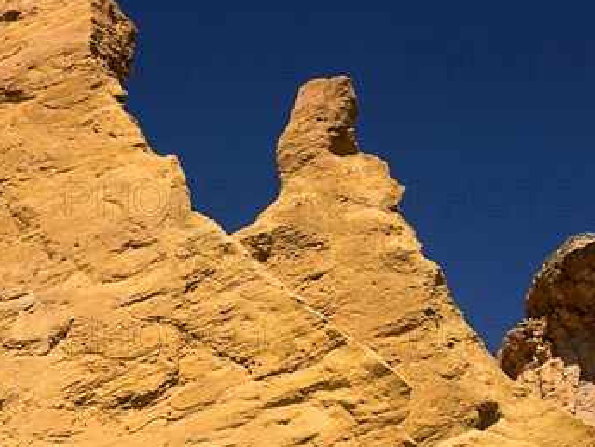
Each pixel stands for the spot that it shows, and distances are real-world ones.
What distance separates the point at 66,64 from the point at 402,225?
8358 millimetres

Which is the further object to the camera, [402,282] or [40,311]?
[402,282]

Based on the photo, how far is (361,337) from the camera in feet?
80.0

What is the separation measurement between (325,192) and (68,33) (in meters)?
8.11

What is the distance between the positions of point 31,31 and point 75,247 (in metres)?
4.43

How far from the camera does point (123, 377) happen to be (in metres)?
17.2

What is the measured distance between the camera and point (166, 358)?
56.6 ft

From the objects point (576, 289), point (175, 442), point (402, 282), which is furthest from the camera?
point (576, 289)

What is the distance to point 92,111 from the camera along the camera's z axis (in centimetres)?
1998

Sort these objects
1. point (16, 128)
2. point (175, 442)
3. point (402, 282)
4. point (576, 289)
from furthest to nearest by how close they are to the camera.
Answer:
point (576, 289), point (402, 282), point (16, 128), point (175, 442)

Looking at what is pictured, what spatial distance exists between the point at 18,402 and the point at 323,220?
35.4ft

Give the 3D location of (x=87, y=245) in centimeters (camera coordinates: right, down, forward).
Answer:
(-253, 27, 1842)

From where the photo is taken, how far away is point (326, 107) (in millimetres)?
29635

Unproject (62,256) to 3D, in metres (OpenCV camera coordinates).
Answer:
(-2.83, 0.40, 18.47)

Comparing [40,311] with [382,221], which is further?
[382,221]

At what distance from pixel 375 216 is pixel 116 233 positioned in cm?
928

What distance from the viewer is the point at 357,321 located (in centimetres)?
2474

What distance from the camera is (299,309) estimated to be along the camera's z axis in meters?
17.3

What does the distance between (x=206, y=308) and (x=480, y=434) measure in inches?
134

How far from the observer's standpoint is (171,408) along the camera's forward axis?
55.5ft

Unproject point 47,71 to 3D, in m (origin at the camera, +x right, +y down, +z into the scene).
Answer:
(-3.37, -2.05, 20.65)

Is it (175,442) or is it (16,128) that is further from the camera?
(16,128)

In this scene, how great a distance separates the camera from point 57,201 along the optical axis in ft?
62.6
